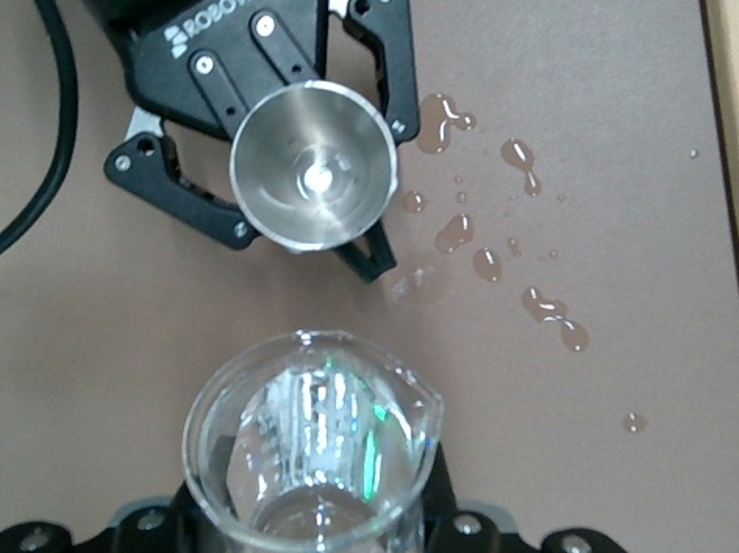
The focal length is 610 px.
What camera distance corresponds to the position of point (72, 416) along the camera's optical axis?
33.9 cm

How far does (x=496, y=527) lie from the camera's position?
0.119 meters

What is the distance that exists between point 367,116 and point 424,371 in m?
0.179

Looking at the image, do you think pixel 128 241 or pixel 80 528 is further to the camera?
pixel 80 528

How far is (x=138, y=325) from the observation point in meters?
0.327

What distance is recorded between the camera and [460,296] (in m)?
0.300

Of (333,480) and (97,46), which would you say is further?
(97,46)

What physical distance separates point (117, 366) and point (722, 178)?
320 mm

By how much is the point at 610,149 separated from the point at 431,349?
0.421ft

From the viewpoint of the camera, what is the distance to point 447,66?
0.945 feet

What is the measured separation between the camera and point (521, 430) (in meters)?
0.303

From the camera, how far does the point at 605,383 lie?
0.294 m

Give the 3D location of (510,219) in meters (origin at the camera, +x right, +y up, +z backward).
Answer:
(0.068, 0.028, -0.292)

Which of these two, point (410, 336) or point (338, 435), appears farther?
point (410, 336)

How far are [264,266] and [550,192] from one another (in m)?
0.147

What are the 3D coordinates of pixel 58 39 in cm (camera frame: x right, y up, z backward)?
(-9.9, 7.5, -18.7)

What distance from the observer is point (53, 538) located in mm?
111
